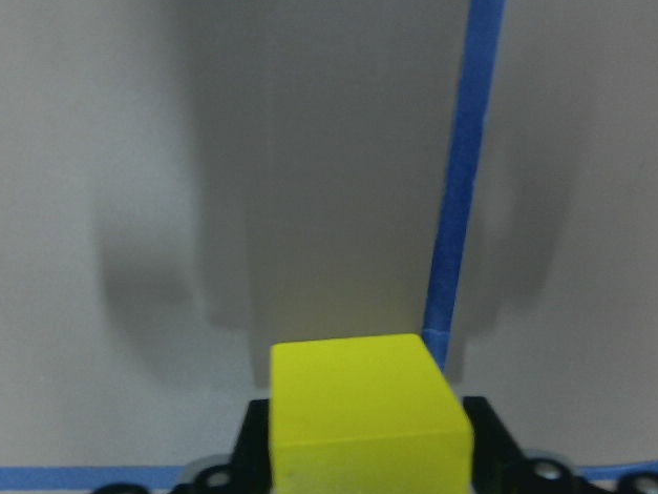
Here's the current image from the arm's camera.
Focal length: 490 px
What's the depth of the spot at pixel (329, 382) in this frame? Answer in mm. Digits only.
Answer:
138
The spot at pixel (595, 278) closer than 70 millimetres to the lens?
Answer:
No.
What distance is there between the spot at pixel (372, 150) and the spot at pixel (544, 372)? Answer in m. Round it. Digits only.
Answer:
0.10
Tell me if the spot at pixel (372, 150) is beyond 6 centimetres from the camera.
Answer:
Yes.
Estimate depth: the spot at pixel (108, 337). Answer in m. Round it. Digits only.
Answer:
0.16
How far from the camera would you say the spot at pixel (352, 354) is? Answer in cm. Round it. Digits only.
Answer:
15
